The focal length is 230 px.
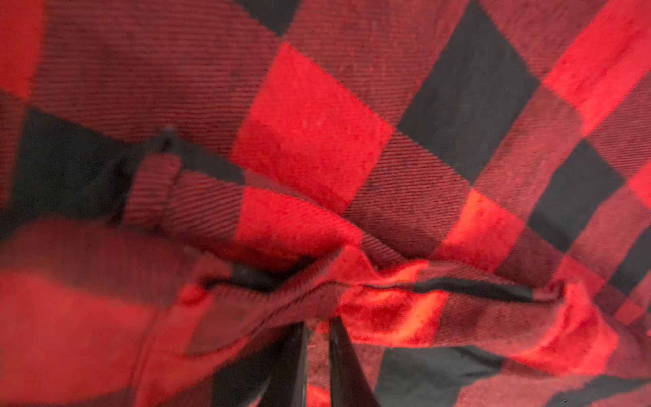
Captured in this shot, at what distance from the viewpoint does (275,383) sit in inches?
2.46

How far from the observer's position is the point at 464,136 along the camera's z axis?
0.242 ft

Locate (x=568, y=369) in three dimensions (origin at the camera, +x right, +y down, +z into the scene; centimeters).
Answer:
(14.5, 9.2, 13.3)

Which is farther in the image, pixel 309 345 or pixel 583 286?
pixel 583 286

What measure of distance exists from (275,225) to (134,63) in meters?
0.046

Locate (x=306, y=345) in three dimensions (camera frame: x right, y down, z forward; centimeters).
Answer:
(-0.5, 4.8, 8.2)

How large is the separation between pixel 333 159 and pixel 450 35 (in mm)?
45

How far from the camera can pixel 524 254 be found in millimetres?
100

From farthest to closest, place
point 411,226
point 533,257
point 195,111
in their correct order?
point 533,257
point 411,226
point 195,111

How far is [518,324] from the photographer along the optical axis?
108mm

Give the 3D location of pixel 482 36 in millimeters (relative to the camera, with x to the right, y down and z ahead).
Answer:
(46, -44, 65)

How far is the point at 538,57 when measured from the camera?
7.1cm

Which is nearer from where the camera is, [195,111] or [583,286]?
[195,111]

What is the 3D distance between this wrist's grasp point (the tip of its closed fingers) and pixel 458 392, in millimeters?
89

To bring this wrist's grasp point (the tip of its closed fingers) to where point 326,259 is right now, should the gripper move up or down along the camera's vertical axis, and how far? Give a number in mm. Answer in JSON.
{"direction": "up", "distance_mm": 33}

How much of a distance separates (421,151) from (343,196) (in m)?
0.028

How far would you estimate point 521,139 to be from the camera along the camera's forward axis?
8.0cm

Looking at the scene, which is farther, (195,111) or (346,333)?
(346,333)

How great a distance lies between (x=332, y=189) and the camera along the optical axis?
0.070m

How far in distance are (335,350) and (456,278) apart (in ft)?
0.184

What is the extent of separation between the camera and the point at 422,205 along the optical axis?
0.078 m

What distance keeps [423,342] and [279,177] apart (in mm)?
89

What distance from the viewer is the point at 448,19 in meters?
0.061

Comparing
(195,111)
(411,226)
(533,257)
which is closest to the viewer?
(195,111)

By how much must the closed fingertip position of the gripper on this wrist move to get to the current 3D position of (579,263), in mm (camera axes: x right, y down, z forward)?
(126, -22, 17)

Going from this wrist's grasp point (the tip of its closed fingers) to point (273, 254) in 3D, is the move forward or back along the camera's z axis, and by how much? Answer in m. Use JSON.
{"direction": "back", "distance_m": 0.025}

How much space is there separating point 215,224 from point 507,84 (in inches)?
3.78
